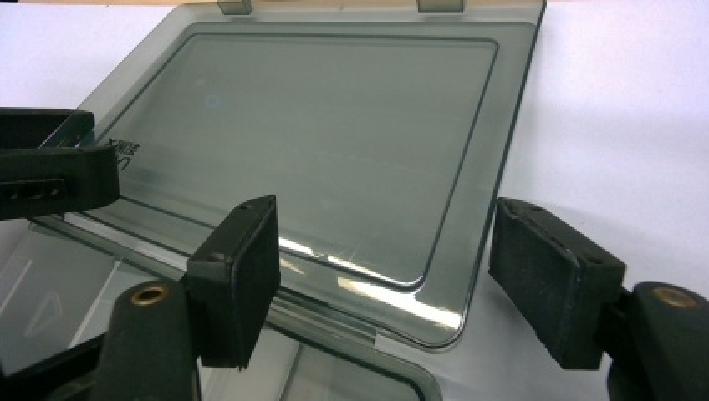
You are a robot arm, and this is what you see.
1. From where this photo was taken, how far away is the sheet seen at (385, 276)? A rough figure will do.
11 centimetres.
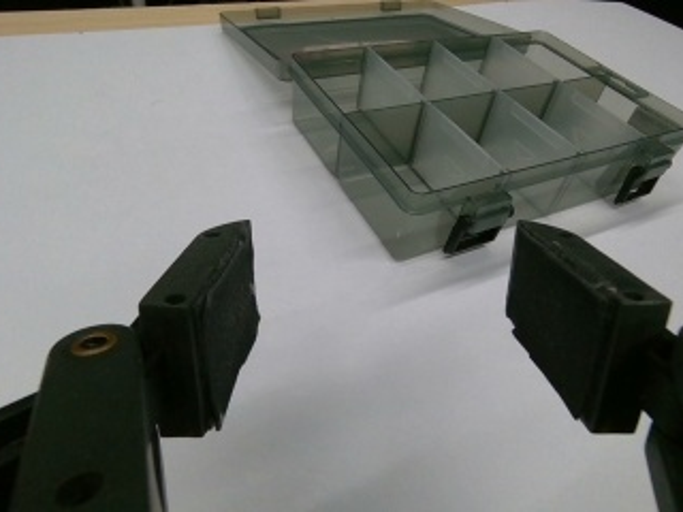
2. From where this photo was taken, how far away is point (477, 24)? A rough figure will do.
40 centimetres.
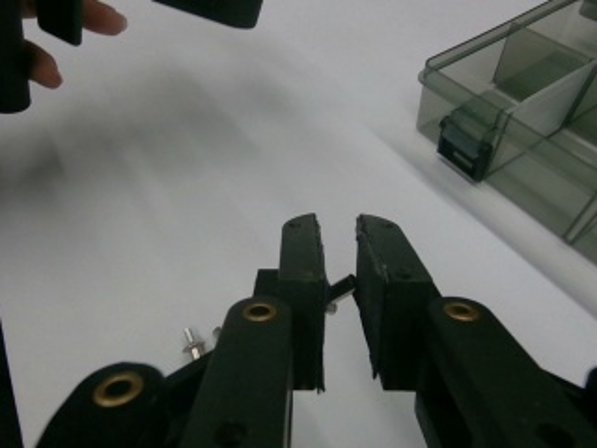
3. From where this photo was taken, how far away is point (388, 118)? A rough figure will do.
23 centimetres.
